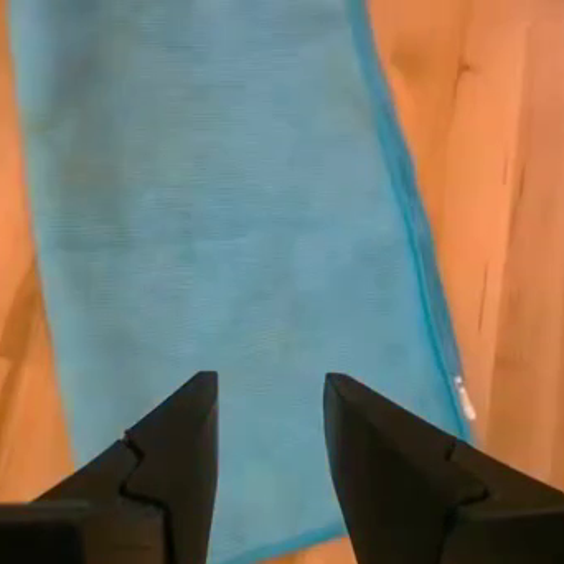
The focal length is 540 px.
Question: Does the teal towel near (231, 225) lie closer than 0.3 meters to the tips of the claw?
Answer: Yes.

